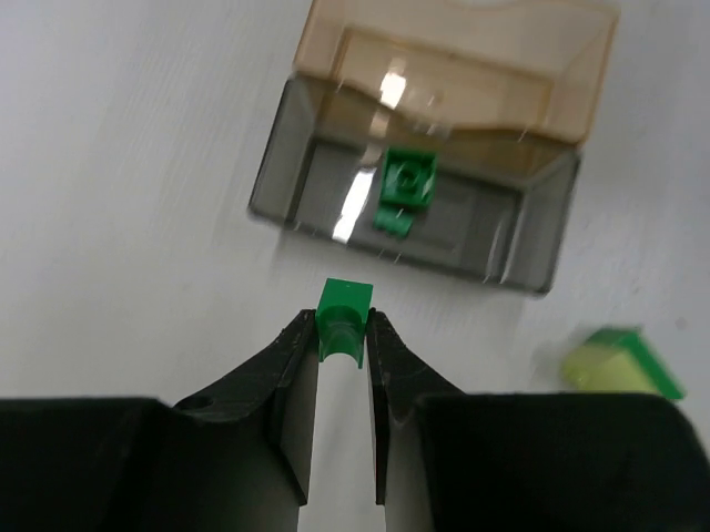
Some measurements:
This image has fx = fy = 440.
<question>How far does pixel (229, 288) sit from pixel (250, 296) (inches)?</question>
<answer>The 3D distance between pixel (250, 296) and pixel (229, 288) comes to 0.6 inches.</answer>
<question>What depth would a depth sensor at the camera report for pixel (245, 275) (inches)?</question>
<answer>The picture puts pixel (245, 275) at a depth of 11.2 inches.</answer>
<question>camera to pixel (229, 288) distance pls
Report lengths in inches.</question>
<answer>The depth of pixel (229, 288) is 11.2 inches.</answer>
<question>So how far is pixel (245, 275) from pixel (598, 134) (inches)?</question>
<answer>Measured point to point, pixel (245, 275) and pixel (598, 134) are 10.0 inches apart.</answer>
